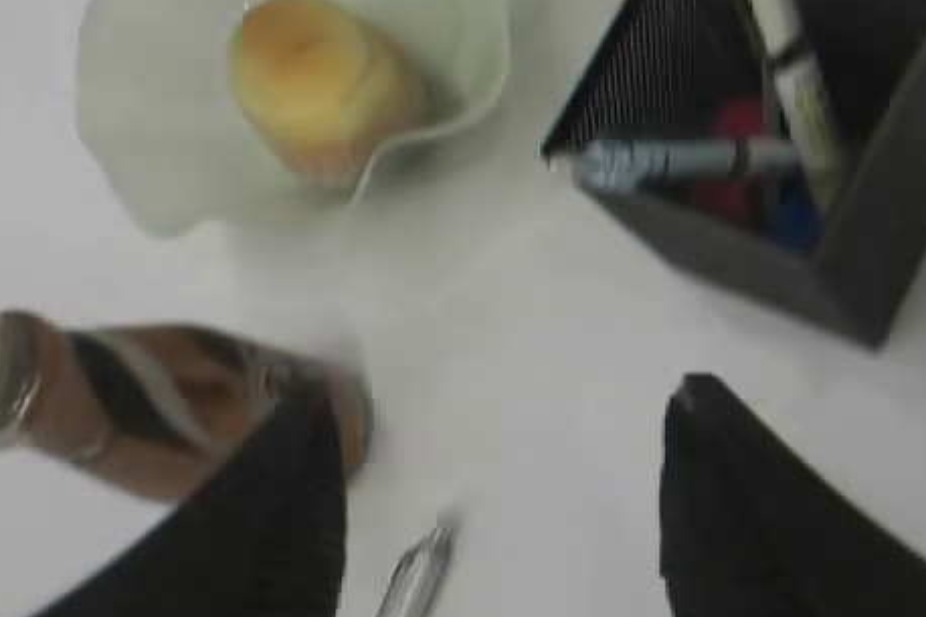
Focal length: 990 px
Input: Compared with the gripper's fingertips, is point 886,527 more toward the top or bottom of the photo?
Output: bottom
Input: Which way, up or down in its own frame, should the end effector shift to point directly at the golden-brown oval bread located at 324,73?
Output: down
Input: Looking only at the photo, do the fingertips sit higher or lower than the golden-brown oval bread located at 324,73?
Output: lower
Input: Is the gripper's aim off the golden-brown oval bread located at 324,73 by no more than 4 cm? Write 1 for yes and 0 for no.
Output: 0
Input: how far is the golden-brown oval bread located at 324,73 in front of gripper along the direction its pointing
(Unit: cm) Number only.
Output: 22.1
